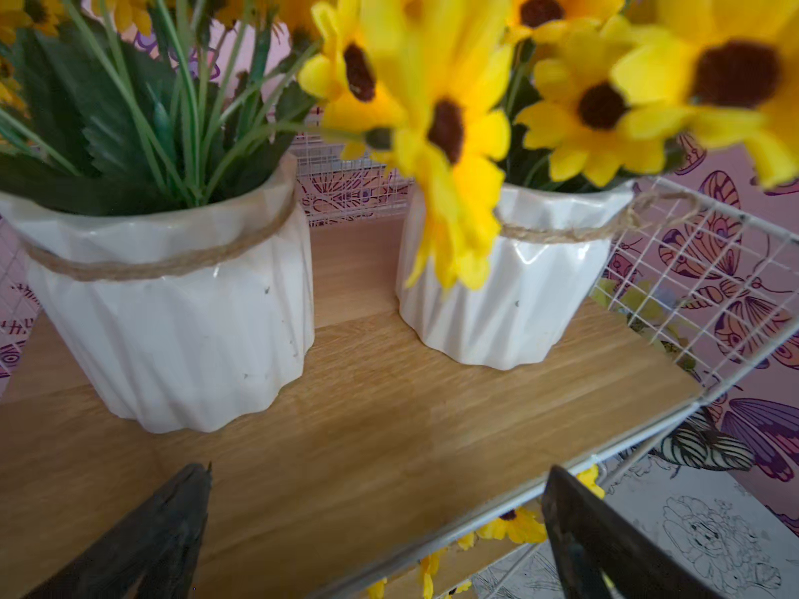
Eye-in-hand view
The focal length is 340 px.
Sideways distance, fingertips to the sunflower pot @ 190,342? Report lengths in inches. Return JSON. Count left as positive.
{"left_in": 2.2}
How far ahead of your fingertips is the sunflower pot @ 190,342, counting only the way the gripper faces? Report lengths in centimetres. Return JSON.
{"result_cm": 2.0}
